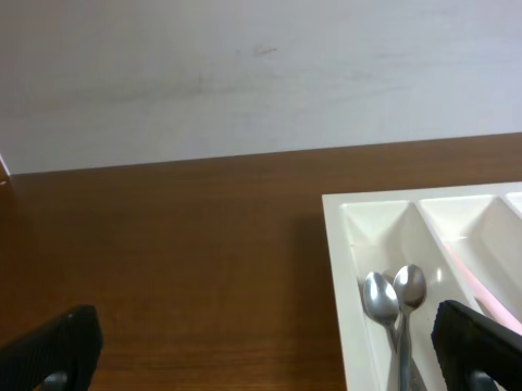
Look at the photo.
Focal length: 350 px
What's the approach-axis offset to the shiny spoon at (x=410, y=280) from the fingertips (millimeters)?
165
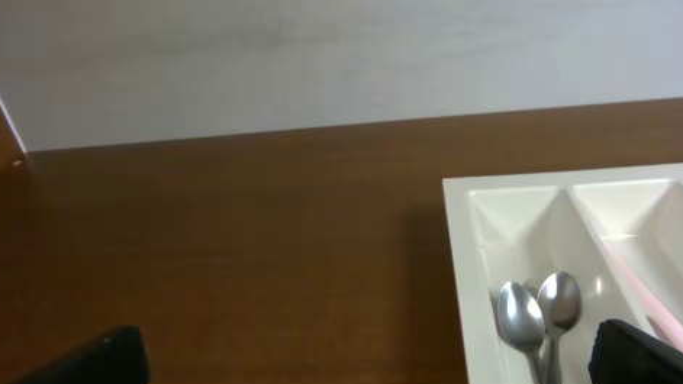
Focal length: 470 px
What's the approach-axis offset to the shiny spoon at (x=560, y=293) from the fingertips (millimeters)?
165
